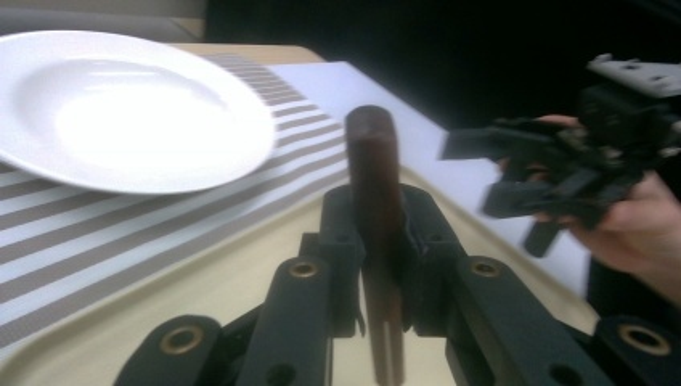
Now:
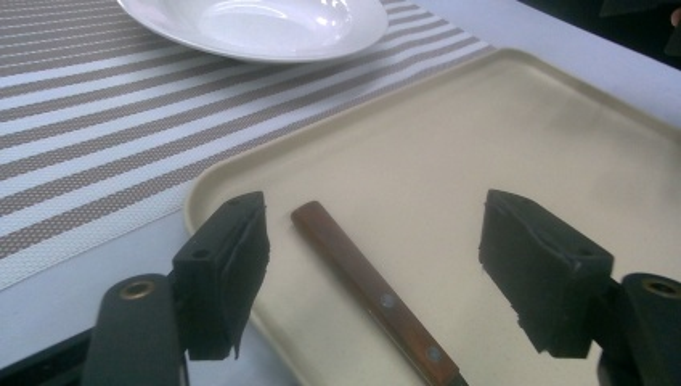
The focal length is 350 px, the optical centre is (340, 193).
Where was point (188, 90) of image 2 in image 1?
[25, 212]
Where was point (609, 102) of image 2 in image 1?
[471, 220]
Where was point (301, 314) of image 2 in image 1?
out of view
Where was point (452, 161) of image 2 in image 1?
hidden
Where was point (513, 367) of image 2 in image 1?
out of view
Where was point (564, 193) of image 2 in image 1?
hidden
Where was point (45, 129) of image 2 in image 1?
out of view
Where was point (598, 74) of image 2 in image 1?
[465, 187]
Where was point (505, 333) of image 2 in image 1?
out of view
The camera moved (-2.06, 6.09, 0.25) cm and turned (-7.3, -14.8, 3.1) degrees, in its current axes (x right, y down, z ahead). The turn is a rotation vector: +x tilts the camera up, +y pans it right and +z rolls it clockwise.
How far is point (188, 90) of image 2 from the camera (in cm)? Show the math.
In image 1: (25, 212)
Lens distortion: small
Corrected for the turn = (25, 212) rotated by (7.3, 14.8, -3.1) degrees = (161, 180)
Disparity in y = 180 - 90 = 90 px
Pixels from centre = 180 - 193 = -13 px
Depth = (focal length * move down - pixels from centre * move ahead) / disparity = (350 * 6.09 - (-13) * 0.25) / 90 = (2131.5 - (-3.25)) / 90 = 2134.75 / 90 = 23.7 cm
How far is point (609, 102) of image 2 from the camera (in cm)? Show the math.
In image 1: (471, 220)
Lens distortion: small
Corrected for the turn = (471, 220) rotated by (7.3, 14.8, -3.1) degrees = (588, 165)
Disparity in y = 165 - 102 = 63 px
Pixels from centre = 165 - 193 = -28 px
Depth = (focal length * move down - pixels from centre * move ahead) / disparity = (350 * 6.09 - (-28) * 0.25) / 63 = (2131.5 - (-7)) / 63 = 2138.5 / 63 = 33.9 cm
